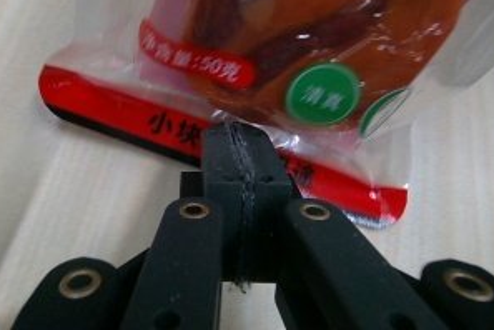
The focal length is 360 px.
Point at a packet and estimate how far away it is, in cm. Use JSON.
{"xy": [298, 32], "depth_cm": 8.6}
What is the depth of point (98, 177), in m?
0.108
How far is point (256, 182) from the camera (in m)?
0.070
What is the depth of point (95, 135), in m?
0.113
